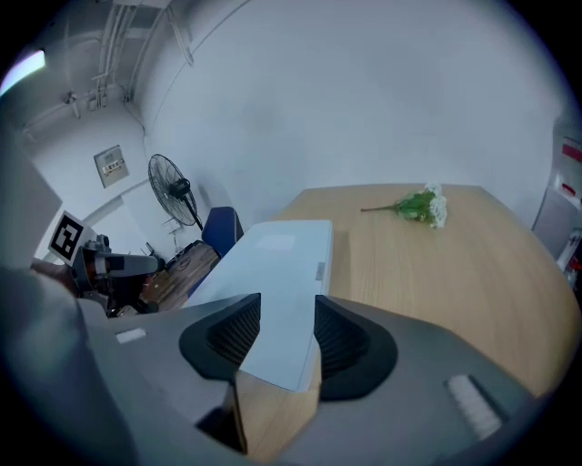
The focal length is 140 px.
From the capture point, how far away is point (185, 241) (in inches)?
90.22

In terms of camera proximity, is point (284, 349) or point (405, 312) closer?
point (284, 349)

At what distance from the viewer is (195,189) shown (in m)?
1.44

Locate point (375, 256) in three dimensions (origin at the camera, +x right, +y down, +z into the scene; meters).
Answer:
(0.197, 0.060, 0.278)

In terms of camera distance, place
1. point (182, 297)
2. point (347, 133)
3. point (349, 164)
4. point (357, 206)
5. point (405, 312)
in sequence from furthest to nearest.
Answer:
point (182, 297) → point (349, 164) → point (347, 133) → point (357, 206) → point (405, 312)

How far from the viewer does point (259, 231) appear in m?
0.38

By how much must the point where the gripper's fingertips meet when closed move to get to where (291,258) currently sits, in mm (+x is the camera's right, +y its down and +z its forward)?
(14, 4, 159)

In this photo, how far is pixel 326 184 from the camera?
734 mm

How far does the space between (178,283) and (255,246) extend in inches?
84.99

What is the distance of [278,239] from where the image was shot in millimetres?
329

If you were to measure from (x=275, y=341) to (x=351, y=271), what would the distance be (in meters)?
0.20

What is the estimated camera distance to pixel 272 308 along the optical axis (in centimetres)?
18.8

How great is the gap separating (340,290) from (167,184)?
1617mm

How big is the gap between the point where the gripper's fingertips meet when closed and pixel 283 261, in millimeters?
159

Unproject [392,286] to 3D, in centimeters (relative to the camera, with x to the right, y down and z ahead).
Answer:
(19.4, 10.5, 20.9)

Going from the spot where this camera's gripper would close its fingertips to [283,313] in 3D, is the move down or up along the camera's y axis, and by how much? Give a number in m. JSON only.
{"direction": "down", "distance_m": 0.065}

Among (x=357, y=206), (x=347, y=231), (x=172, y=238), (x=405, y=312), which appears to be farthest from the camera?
(x=172, y=238)

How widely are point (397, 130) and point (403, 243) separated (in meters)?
0.53

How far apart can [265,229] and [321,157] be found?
530 mm

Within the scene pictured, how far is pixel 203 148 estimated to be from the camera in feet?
3.31

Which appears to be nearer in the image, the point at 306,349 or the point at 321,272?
the point at 306,349

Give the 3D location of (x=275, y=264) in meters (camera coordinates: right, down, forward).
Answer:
(-0.023, 0.067, 0.264)

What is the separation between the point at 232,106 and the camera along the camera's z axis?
0.68 metres

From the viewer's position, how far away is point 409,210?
0.32 metres

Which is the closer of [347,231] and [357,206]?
[347,231]

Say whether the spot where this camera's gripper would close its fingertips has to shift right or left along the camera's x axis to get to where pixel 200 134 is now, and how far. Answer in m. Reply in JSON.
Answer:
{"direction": "left", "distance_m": 0.744}

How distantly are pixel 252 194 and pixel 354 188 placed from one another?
74.4 cm
